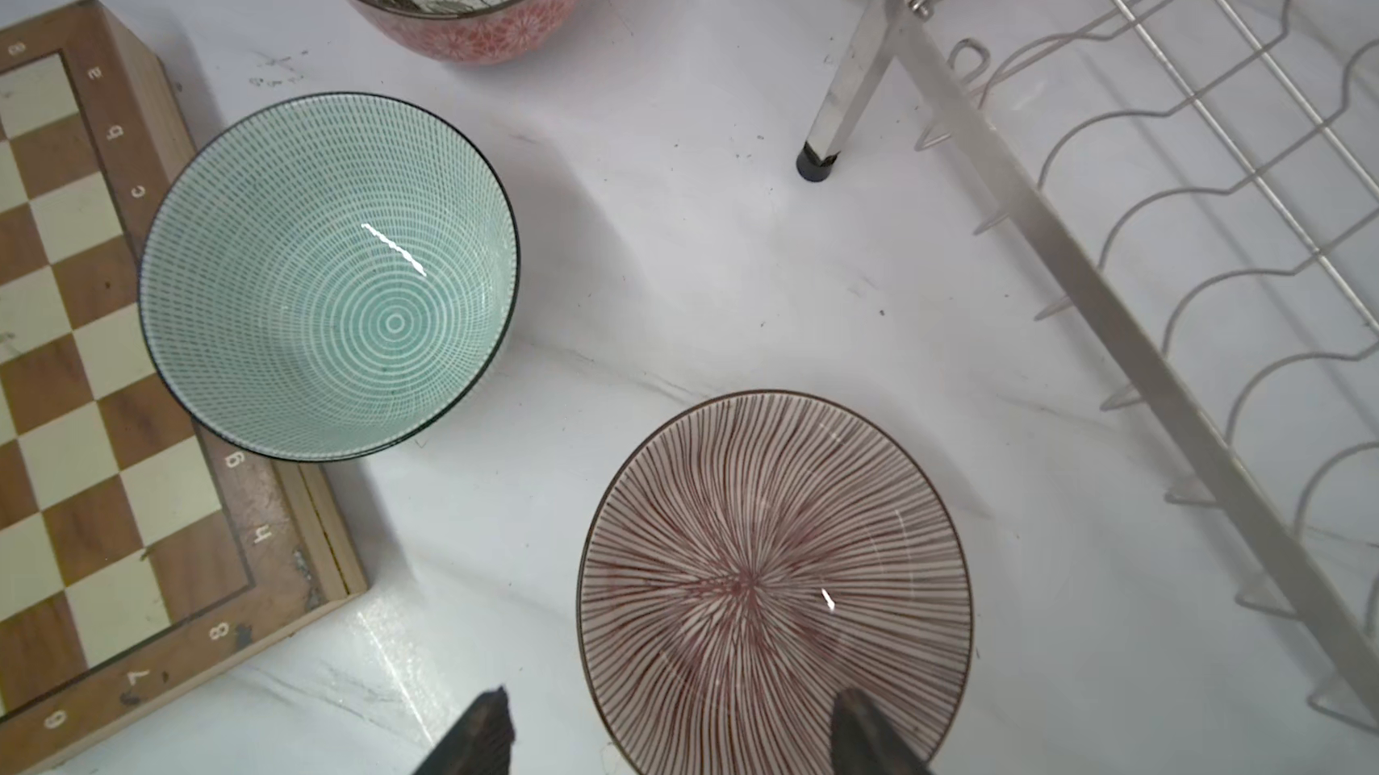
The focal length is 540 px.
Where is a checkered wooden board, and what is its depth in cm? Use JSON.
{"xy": [63, 375], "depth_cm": 18.5}
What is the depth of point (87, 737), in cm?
16.9
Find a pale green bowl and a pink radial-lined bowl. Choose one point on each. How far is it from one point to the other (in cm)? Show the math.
Pale green bowl: at (328, 278), depth ≈ 21.0 cm
Pink radial-lined bowl: at (775, 609), depth ≈ 20.1 cm
Difference across the image ≈ 20.8 cm
Depth difference = 21.0 - 20.1 = 0.9 cm
Straight-line distance = √(difference across the image² + depth difference²) = √(20.8² + 0.9²) = 20.8 cm
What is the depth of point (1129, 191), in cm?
25.4
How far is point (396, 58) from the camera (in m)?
0.25
